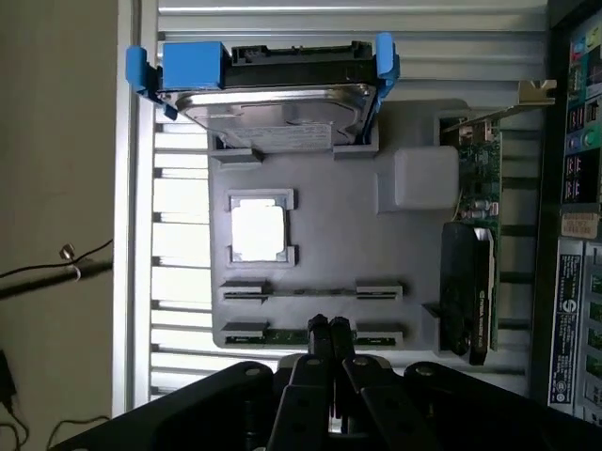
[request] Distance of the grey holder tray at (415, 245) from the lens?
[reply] 11.8 in
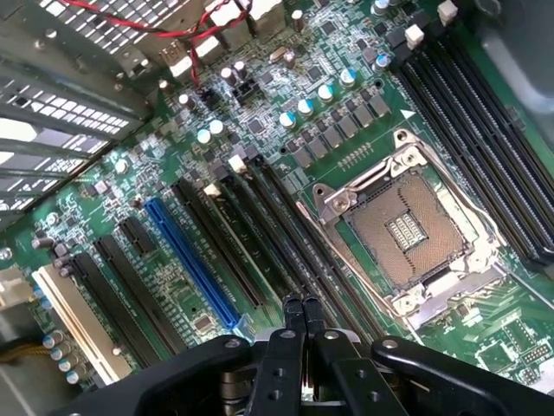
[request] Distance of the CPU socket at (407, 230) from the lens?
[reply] 7.8 in
